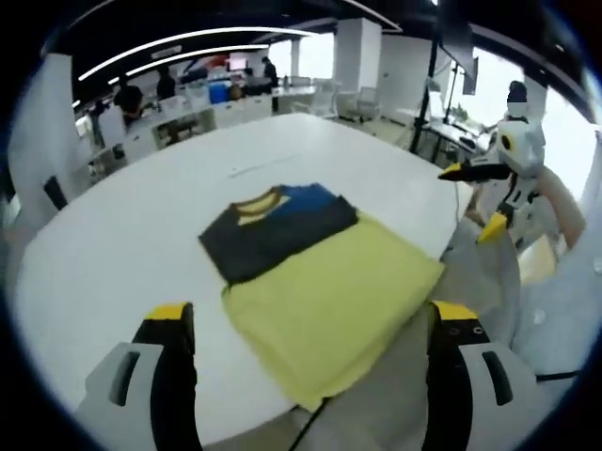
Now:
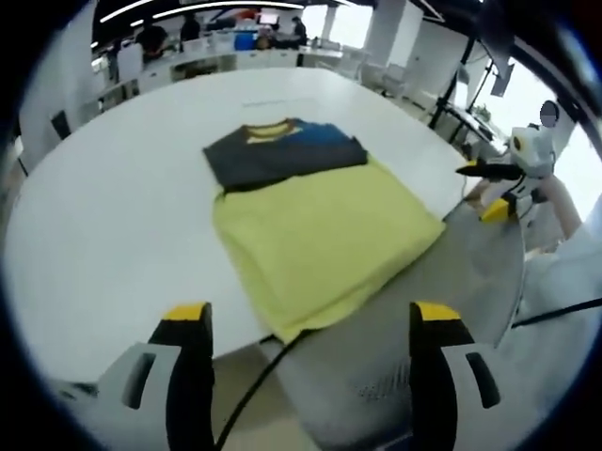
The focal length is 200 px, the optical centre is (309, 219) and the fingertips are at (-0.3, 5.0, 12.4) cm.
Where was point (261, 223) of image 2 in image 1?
[269, 311]
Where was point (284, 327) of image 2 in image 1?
[307, 397]
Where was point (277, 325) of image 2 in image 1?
[300, 397]
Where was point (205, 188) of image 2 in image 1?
[209, 281]
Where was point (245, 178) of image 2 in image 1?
[246, 267]
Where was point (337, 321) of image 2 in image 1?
[353, 384]
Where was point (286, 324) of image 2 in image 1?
[309, 394]
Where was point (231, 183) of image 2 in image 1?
[234, 276]
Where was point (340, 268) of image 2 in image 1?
[348, 337]
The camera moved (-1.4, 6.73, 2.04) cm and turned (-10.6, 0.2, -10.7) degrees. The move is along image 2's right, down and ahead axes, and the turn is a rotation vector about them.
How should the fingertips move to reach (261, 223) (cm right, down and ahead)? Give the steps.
Match in image 1: (269, 311)
Lens distortion: too large to triangulate
Depth ≈ 27.1 cm
Right of the camera = (x − centre x) × depth ÷ focal length = (261 − 309) × 27.1 ÷ 200 = -6.5 cm
Down from the camera = (y − centre y) × depth ÷ focal length = (223 − 219) × 27.1 ÷ 200 = 0.5 cm
From the fingertips = (right, down, depth) − fingertips = (-6.5, 0.5, 27.1) − (-0.3, 5.0, 12.4) = (-6.2, -4.5, 14.7) cm
If I closed now, would that point be between the fingertips? no
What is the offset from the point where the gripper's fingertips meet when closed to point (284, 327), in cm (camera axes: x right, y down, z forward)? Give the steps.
Match in image 1: (307, 397)
Lens distortion: too large to triangulate
Depth ≈ 19.1 cm
Right of the camera ≈ -2.6 cm
Down from the camera ≈ 11.6 cm
From the fingertips = (right, down, depth) − fingertips = (-2.6, 11.6, 19.1) − (-0.3, 5.0, 12.4) = (-2.3, 6.6, 6.7) cm
If I closed now, would that point be between the fingertips? no
